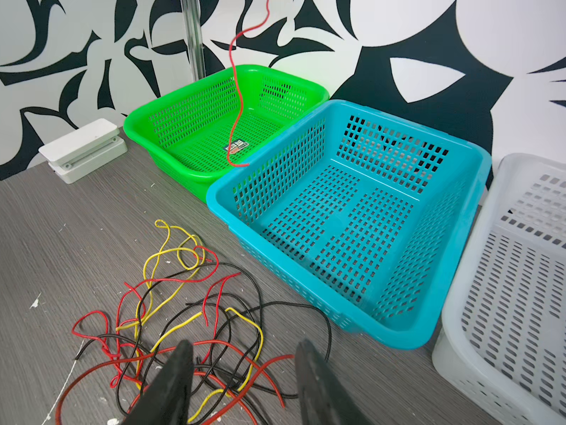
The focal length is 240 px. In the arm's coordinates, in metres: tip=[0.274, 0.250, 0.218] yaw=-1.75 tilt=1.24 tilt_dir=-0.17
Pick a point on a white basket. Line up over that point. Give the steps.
White basket: pixel (517, 350)
Spot straight below the gripper: (257, 421)
Offset right in the image: about 0.303 m
Offset up in the image: about 0.062 m
Image right, in the arm's axes = (cos(yaw), sin(yaw)) = (cos(-1.75), sin(-1.75)) = (-0.178, -0.984)
Image up, in the arm's axes = (-sin(yaw), cos(yaw)) = (0.984, -0.178)
Move = offset right * image right + offset up * image up = 0.303 * (-0.178, -0.984) + 0.062 * (0.984, -0.178) = (0.007, -0.309) m
Goal = tip + move = (0.274, 0.250) + (0.007, -0.309) = (0.281, -0.059) m
Distance to move = sqrt(0.007^2 + (-0.309)^2) = 0.309 m
Lined up to begin with (within 0.02 m)? 0.309 >= 0.02, so no
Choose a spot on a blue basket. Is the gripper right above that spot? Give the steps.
Blue basket: pixel (350, 204)
Spot straight below the gripper: (257, 421)
Offset right in the image: about 0.167 m
Offset up in the image: about 0.276 m
Image right, in the arm's axes = (cos(yaw), sin(yaw)) = (cos(-1.75), sin(-1.75)) = (-0.178, -0.984)
Image up, in the arm's axes = (-sin(yaw), cos(yaw)) = (0.984, -0.178)
Move = offset right * image right + offset up * image up = 0.167 * (-0.178, -0.984) + 0.276 * (0.984, -0.178) = (0.242, -0.213) m
Goal = tip + move = (0.274, 0.250) + (0.242, -0.213) = (0.516, 0.037) m
Distance to move = sqrt(0.242^2 + (-0.213)^2) = 0.322 m
Lined up (within 0.02 m)? 0.322 >= 0.02, so no
